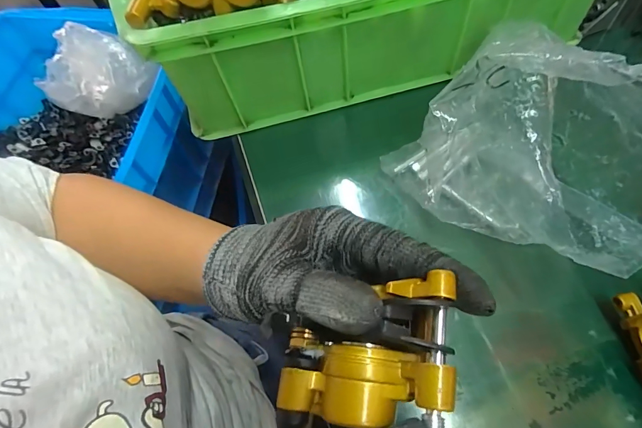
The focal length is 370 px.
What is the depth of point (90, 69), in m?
0.64
